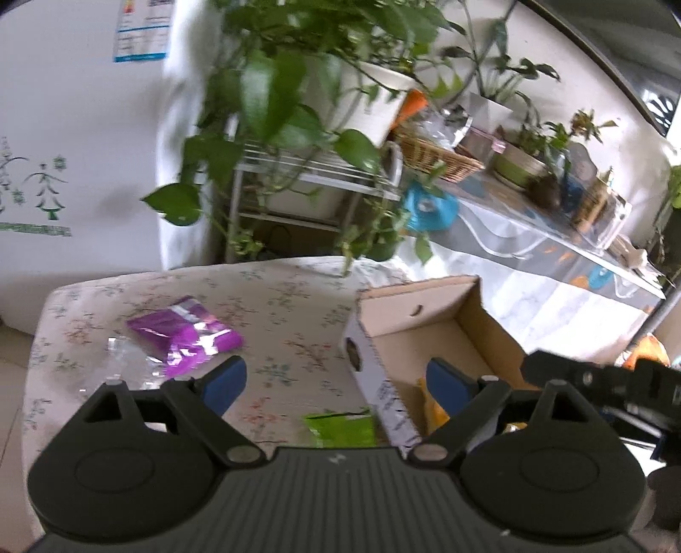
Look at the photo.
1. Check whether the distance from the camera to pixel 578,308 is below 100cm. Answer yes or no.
Yes.
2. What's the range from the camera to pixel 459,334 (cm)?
42.3cm.
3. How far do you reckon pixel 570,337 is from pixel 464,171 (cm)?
67.0cm.
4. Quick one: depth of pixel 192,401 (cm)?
7.8cm.
